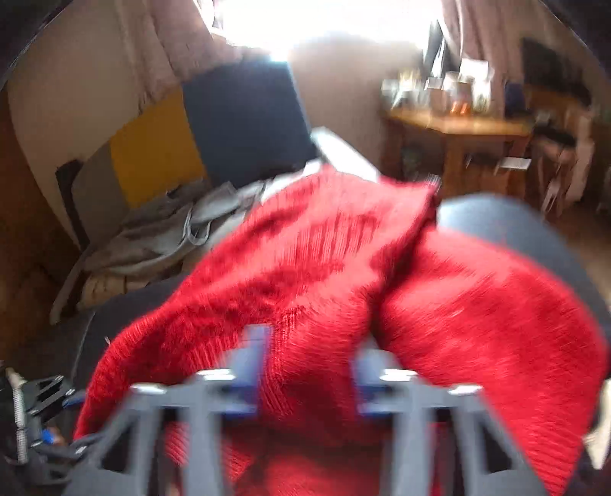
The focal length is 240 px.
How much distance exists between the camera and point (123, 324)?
0.304 metres

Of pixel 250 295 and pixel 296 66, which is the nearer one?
pixel 250 295

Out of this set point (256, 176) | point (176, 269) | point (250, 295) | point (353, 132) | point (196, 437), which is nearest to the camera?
point (196, 437)

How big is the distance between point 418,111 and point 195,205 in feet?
2.816

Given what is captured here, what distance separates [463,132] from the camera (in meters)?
0.494

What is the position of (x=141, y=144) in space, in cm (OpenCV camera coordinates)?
(-60.1, -45.3, 63.6)

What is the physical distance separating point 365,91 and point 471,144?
530mm

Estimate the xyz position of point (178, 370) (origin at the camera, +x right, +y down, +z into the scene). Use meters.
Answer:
(-0.066, 0.055, 0.104)

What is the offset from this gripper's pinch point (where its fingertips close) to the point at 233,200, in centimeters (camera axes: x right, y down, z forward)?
(-19.6, -22.0, 48.6)

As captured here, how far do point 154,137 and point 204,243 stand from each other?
1.643 feet

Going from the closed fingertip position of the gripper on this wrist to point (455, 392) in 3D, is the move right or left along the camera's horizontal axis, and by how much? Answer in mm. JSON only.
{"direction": "right", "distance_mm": 45}

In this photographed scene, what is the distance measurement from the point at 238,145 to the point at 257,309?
2.412 feet

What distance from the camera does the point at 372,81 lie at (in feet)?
2.533

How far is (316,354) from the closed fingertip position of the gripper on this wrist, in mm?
50

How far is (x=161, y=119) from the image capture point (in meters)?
0.608

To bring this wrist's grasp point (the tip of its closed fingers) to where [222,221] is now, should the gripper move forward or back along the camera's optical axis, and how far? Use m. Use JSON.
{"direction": "forward", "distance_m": 0.465}

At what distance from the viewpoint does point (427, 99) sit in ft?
2.007

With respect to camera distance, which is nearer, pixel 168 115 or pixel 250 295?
pixel 250 295

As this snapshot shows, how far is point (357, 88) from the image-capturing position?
2.602ft

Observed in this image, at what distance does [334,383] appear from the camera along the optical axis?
0.077 meters

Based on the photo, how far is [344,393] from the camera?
7.7 cm

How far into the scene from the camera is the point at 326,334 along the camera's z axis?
82 millimetres

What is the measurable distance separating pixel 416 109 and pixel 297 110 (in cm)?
46.7

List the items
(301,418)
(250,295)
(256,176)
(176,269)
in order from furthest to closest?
1. (256,176)
2. (176,269)
3. (250,295)
4. (301,418)

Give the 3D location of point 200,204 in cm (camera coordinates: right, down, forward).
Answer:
(-30.8, -18.5, 63.9)

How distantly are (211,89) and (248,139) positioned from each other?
0.800 feet
